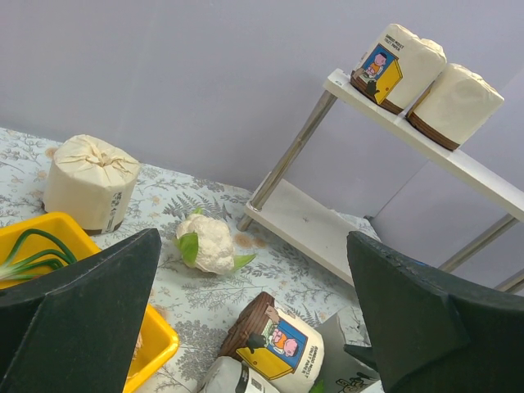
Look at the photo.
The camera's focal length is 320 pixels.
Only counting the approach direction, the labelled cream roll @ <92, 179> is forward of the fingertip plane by 21.5 centimeters.
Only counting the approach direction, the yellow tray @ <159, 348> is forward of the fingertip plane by 2.5 centimeters.
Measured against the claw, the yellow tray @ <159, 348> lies left.
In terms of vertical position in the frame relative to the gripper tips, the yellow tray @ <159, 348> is further down.
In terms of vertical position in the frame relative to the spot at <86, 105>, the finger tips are further down.
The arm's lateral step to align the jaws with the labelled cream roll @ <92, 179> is 22.3 centimeters to the left.
